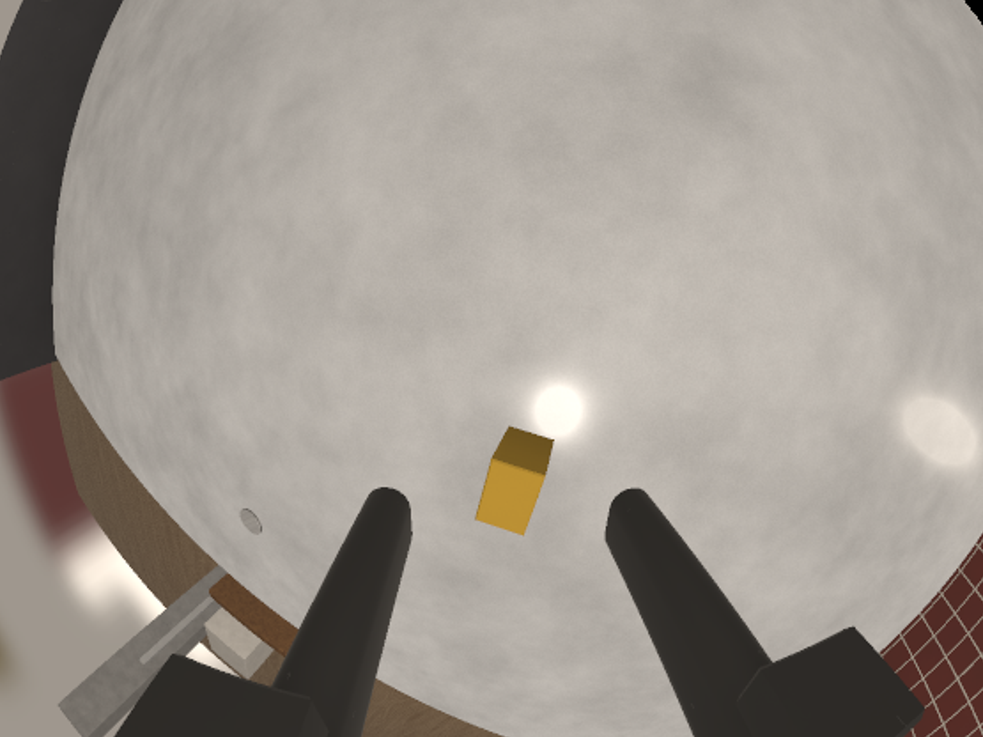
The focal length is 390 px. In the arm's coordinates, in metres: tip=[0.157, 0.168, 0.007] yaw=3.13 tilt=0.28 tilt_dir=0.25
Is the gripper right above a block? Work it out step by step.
Block: pixel (514, 480)
Going straight down, the gripper lands at: (523, 488)
Error right in the image ≈ -0.003 m
Error up in the image ≈ 0.003 m
Image right, in the arm's axes = (cos(yaw), sin(yaw)) = (cos(3.13), sin(3.13)) = (-1.000, 0.012)
Image up, in the arm's axes = (-sin(yaw), cos(yaw)) = (-0.012, -1.000)
Move = error right * image right + error up * image up = -0.003 * (-1.000, 0.012) + 0.003 * (-0.012, -1.000) = (0.003, -0.003) m
New position = tip + move = (0.157, 0.168) + (0.003, -0.003) = (0.160, 0.165) m
Distance to move = sqrt(0.003^2 + (-0.003)^2) = 0.004 m
Lined up (within 0.02 m)? 0.004 < 0.02, so yes
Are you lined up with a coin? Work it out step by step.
Coin: pixel (250, 521)
Going straight down, the gripper lands at: (523, 488)
Error right in the image ≈ -0.184 m
Error up in the image ≈ -0.087 m
Image right, in the arm's axes = (cos(yaw), sin(yaw)) = (cos(3.13), sin(3.13)) = (-1.000, 0.012)
Image up, in the arm's axes = (-sin(yaw), cos(yaw)) = (-0.012, -1.000)
Move = error right * image right + error up * image up = -0.184 * (-1.000, 0.012) + (-0.087) * (-0.012, -1.000) = (0.185, 0.085) m
New position = tip + move = (0.157, 0.168) + (0.185, 0.085) = (0.342, 0.253) m
Distance to move = sqrt(0.185^2 + 0.085^2) = 0.204 m
Lined up (within 0.02 m)? 0.204 >= 0.02, so no
